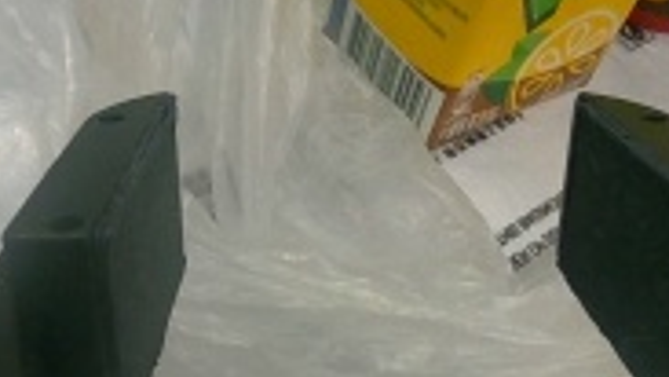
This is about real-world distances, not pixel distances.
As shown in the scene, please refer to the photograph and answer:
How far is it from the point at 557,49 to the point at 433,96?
0.122 ft

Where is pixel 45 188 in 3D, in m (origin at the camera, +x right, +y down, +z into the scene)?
(-0.030, 0.000, 0.082)

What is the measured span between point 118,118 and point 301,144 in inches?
3.04

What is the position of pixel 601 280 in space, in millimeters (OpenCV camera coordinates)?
(34, 12, 101)

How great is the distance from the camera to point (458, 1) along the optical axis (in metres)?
0.169

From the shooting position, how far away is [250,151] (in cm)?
16.3

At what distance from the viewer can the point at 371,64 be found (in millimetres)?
202

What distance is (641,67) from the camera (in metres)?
0.239

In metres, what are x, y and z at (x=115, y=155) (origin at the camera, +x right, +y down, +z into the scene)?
(-0.025, -0.004, 0.088)

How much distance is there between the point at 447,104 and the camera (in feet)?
0.620

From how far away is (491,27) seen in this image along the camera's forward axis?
0.570ft

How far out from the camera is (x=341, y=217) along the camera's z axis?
0.544 feet

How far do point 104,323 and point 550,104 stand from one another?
173mm

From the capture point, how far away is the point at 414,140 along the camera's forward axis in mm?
181

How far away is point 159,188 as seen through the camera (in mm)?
93
